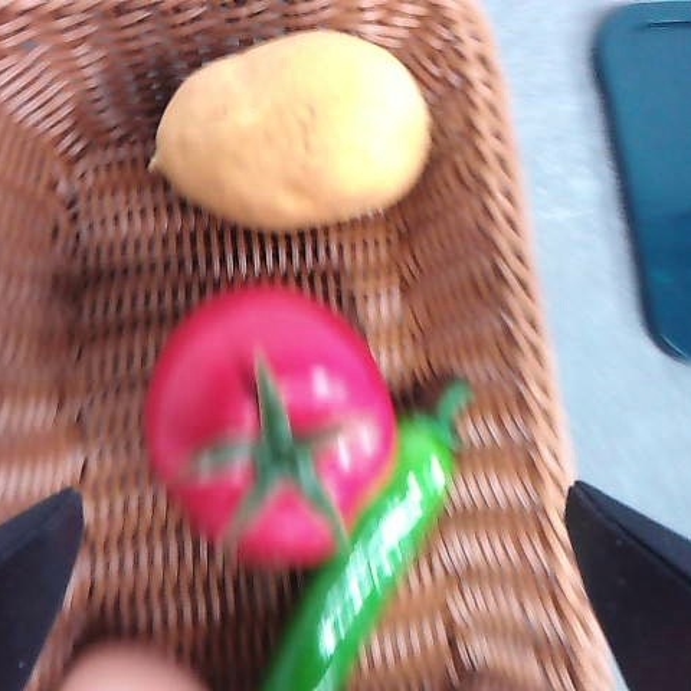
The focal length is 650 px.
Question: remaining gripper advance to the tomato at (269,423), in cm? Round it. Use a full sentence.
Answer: The forward distance from the fingertips along the tool axis to the tomato at (269,423) is 6 centimetres.

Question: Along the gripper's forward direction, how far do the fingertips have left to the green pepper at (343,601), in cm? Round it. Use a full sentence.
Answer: The forward offset of the green pepper at (343,601) from the gripper's fingertips along the gripper's axis is 7 centimetres.

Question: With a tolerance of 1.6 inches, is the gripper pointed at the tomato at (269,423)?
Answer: yep

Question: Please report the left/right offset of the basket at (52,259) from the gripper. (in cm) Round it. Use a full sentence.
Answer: In the left-right direction, the basket at (52,259) is displaced from the claw by 10 centimetres to the left.

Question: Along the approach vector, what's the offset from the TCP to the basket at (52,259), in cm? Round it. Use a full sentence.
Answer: In the pointing direction, the distance still to close between the jaws and the basket at (52,259) is 13 centimetres.

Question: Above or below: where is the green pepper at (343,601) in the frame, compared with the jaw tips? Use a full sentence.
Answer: In the frame, the green pepper at (343,601) is below the jaw tips.

